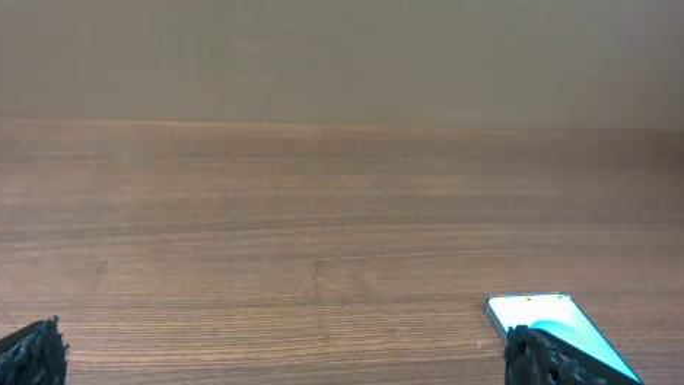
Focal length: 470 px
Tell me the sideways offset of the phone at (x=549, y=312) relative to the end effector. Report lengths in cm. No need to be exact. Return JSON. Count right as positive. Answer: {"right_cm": 19}
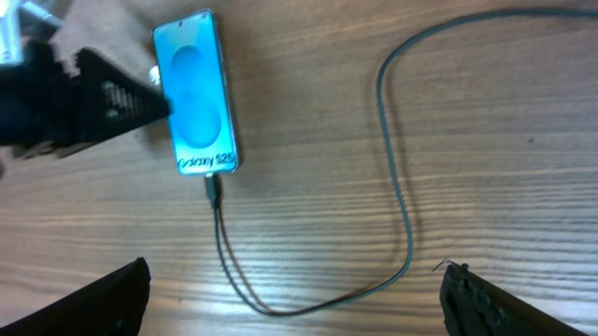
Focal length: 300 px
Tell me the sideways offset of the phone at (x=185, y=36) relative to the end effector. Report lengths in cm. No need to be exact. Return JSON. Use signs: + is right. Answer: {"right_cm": -10}
